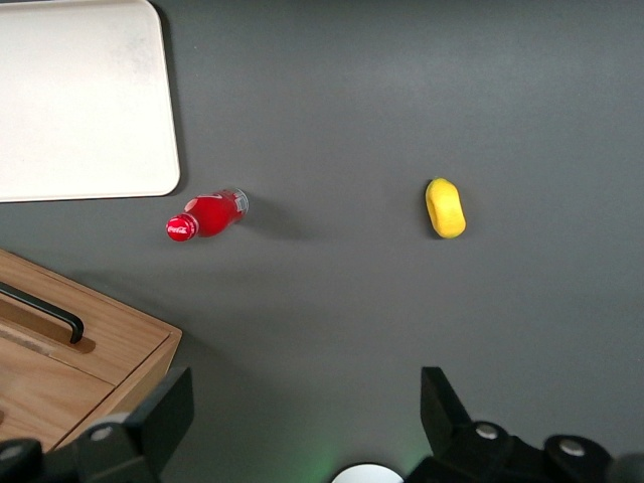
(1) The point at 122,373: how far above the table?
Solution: It's 0.137 metres up.
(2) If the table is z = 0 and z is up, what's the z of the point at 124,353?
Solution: Its height is 0.104 metres.
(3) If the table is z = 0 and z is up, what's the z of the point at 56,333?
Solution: It's 0.119 metres up.
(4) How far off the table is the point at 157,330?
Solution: It's 0.032 metres up.
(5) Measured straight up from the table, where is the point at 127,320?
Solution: Its height is 0.040 metres.
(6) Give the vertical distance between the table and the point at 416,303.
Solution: Its height is 0.000 metres.
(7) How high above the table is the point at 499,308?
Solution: Its height is 0.000 metres.
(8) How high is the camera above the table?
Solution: The camera is at 0.574 metres.
